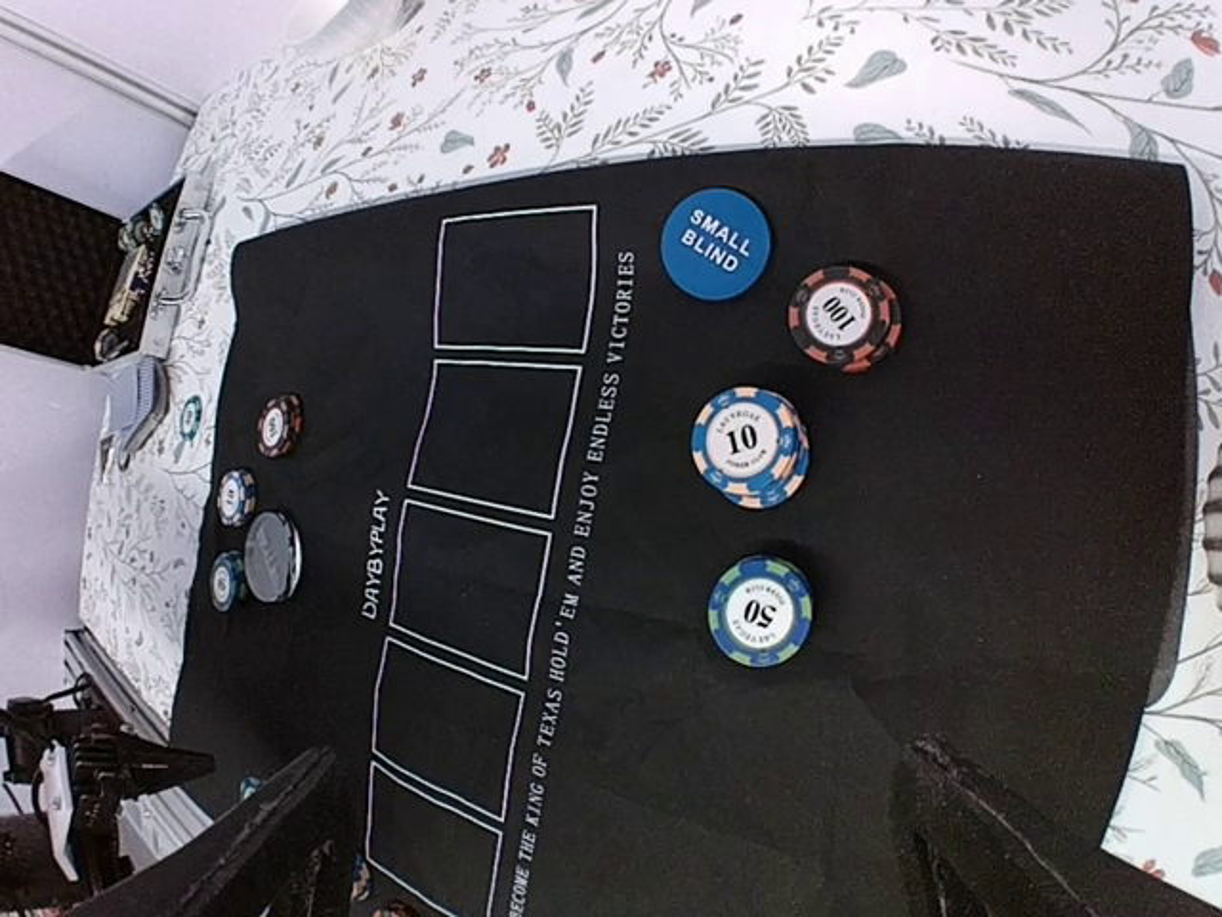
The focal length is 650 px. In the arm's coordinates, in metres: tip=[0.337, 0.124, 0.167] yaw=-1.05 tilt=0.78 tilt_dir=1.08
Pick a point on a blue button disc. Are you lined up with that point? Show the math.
Blue button disc: pixel (715, 237)
Going straight down, the gripper lands at: (815, 665)
Offset right in the image ≈ -0.026 m
Offset up in the image ≈ 0.174 m
Image right, in the arm's axes = (cos(yaw), sin(yaw)) = (cos(-1.05), sin(-1.05)) = (0.498, -0.867)
Image up, in the arm's axes = (-sin(yaw), cos(yaw)) = (0.867, 0.498)
Move = offset right × image right + offset up × image up = -0.026 × (0.498, -0.867) + 0.174 × (0.867, 0.498) = (0.138, 0.109) m
Target = tip + move = (0.337, 0.124) + (0.138, 0.109) = (0.475, 0.233) m
Length of the move = √(0.138² + 0.109²) = 0.176 m
Lined up (within 0.02 m)? 0.176 ≥ 0.02, so no
